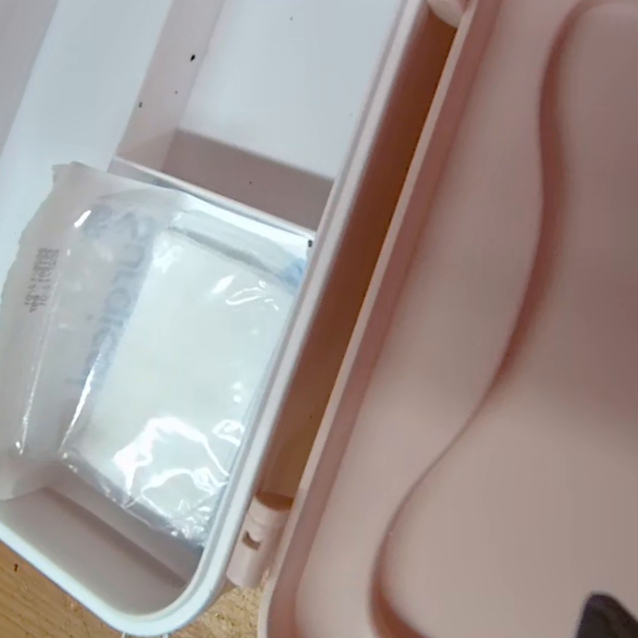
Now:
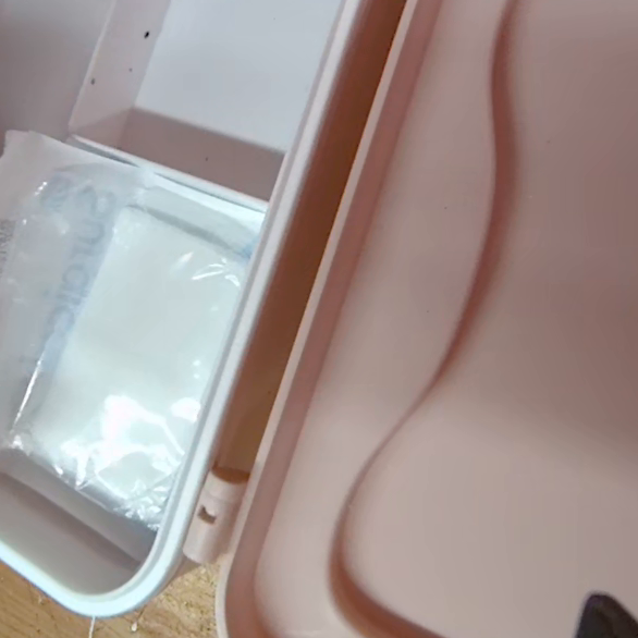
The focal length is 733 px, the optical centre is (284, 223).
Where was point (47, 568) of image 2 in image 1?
[88, 583]
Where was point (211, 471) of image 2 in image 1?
[255, 497]
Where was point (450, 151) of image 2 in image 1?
[497, 182]
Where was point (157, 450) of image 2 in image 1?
[201, 472]
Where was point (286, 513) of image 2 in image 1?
[328, 535]
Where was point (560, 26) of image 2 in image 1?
[610, 59]
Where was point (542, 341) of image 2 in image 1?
[588, 375]
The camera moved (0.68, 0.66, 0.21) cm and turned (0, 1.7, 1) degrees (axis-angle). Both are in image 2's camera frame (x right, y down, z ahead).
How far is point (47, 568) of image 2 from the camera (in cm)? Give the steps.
Match in image 1: (88, 583)
Lens distortion: small, but non-square pixels can throw off triangulation
Depth: about 19.9 cm
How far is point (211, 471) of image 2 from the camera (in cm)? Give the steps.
Match in image 1: (255, 497)
Lens distortion: small, but non-square pixels can throw off triangulation
Depth: about 19.1 cm
